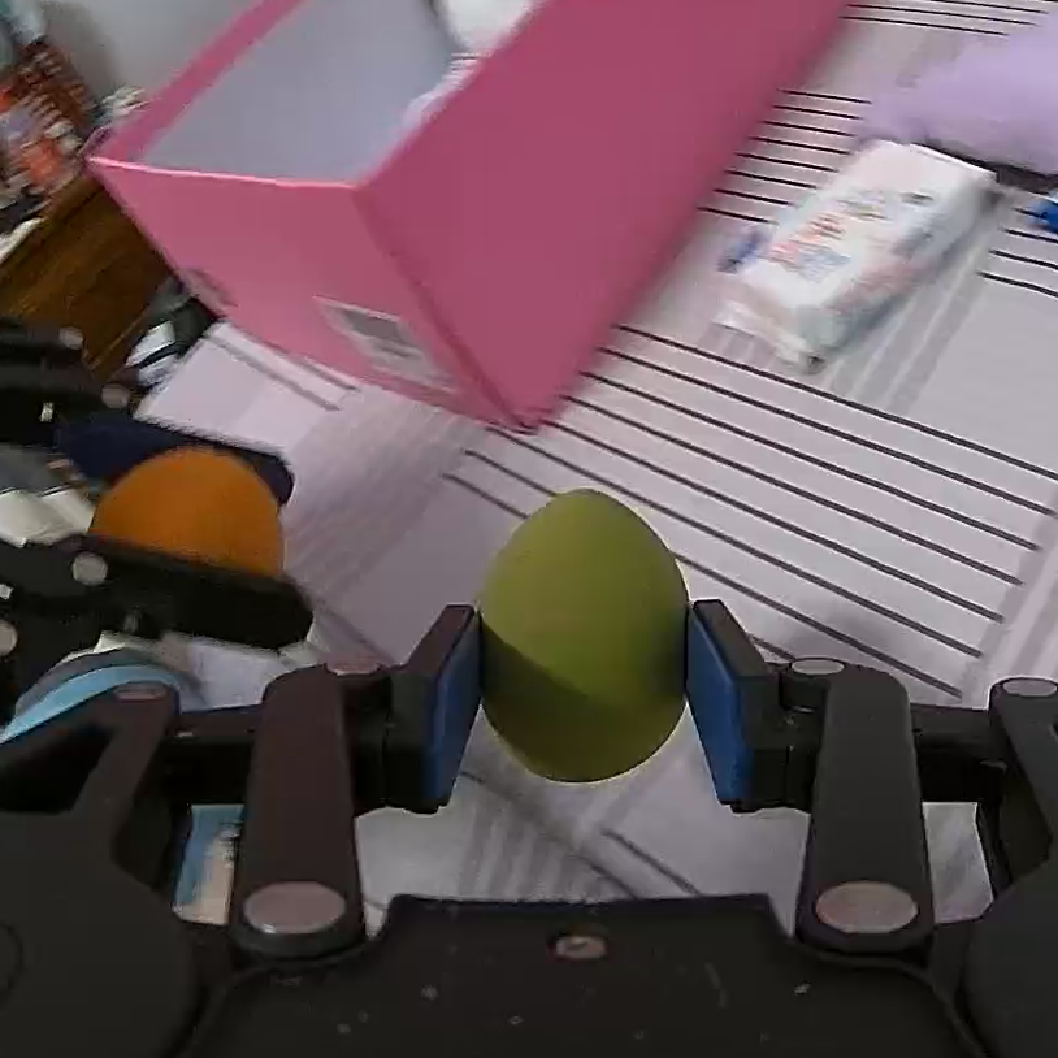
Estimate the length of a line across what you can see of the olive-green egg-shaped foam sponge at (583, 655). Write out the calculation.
True span ≈ 4.5 cm
Edges: (583, 489), (583, 780)
Span in pixels = 780 − 489 = 291 px
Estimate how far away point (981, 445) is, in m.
0.24
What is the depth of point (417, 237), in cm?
26.1
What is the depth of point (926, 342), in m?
0.27
